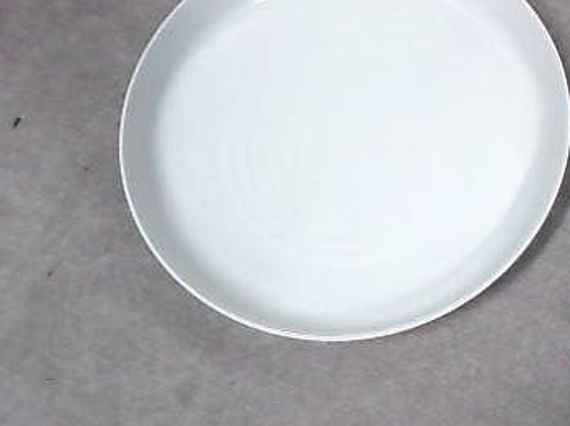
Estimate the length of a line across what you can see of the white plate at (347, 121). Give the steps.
Physical size ~ 18.6 cm
Edges: (121, 137), (569, 137)
Size in pixels = 569 - 121 = 448 px
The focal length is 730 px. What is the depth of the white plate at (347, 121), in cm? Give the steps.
Distance from the camera = focal length * physical size / size in pixels = 730 * 18.6 / 448 = 30.3 cm
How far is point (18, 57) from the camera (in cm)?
34.9
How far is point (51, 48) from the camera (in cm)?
34.8
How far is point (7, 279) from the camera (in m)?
0.320
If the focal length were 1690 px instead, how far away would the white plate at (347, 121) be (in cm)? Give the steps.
Distance from the camera = focal length * physical size / size in pixels = 1690 * 18.6 / 448 = 70.2 cm
